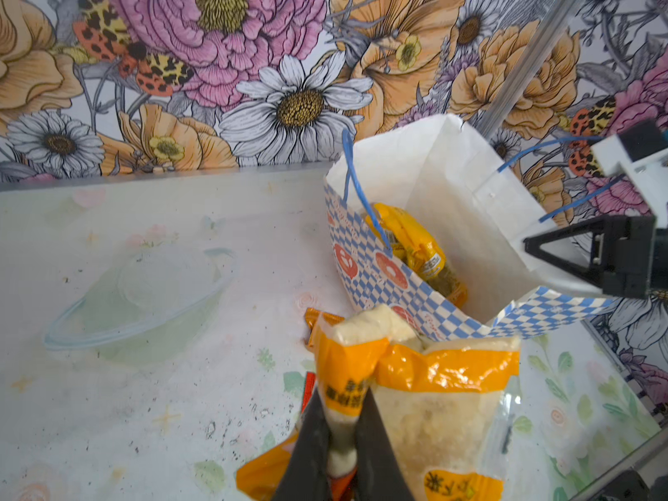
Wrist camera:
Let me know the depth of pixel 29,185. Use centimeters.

54.8 centimeters

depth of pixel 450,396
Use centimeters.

8.7 centimeters

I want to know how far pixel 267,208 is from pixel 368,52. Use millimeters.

365 millimeters

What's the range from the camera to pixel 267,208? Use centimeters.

60.6 centimeters

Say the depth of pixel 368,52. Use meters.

0.559 meters

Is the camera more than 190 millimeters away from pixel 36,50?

Yes

